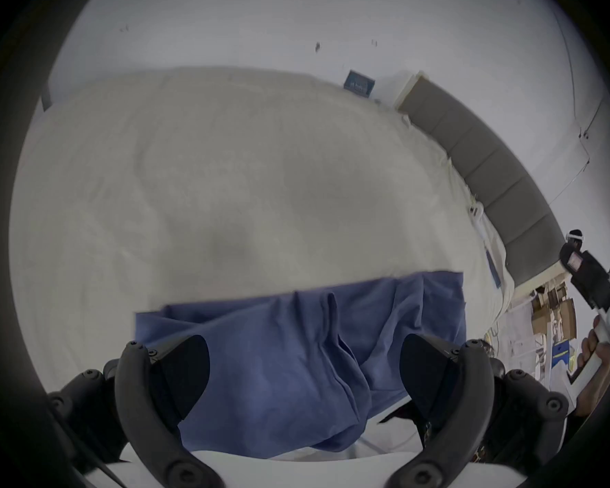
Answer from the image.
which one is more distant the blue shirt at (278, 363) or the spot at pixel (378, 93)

the spot at pixel (378, 93)

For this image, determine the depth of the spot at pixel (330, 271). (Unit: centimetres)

about 25.2 centimetres

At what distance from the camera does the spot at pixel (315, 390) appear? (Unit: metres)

about 0.164 metres

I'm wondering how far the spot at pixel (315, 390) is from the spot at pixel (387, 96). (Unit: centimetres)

about 139.8 centimetres

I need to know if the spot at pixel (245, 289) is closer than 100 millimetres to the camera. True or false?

false

